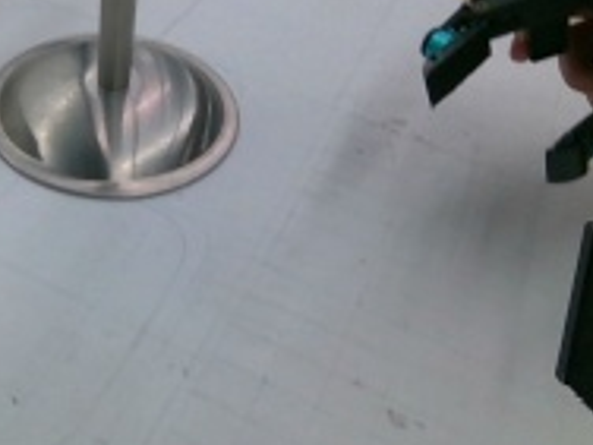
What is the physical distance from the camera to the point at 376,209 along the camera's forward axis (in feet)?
1.25

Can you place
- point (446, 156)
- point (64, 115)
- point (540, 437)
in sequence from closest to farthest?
point (540, 437)
point (64, 115)
point (446, 156)

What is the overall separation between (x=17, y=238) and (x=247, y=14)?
256 mm

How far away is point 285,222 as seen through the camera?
1.174ft

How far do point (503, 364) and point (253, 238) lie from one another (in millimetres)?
126

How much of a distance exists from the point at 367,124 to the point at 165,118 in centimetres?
12.5

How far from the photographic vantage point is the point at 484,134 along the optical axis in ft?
1.47

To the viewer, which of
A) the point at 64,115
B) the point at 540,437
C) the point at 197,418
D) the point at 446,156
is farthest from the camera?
the point at 446,156

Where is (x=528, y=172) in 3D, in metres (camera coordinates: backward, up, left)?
(-0.432, 0.030, -0.132)

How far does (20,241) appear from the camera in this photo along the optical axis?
1.010 feet

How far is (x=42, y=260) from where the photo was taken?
0.997ft

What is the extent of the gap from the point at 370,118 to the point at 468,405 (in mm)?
189

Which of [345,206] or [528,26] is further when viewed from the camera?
[345,206]

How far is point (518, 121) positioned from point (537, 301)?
147mm

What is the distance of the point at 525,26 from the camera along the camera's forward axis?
0.34 metres

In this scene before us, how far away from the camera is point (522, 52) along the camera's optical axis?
36.2cm

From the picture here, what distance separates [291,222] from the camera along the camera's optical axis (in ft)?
1.18

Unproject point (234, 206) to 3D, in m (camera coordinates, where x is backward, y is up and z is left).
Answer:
(-0.356, 0.008, 0.033)

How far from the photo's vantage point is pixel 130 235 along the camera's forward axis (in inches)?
12.89

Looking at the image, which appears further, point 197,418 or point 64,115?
point 64,115

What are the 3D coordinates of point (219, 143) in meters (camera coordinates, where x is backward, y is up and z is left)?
(-0.381, 0.044, 0.044)

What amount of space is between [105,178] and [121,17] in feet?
0.27
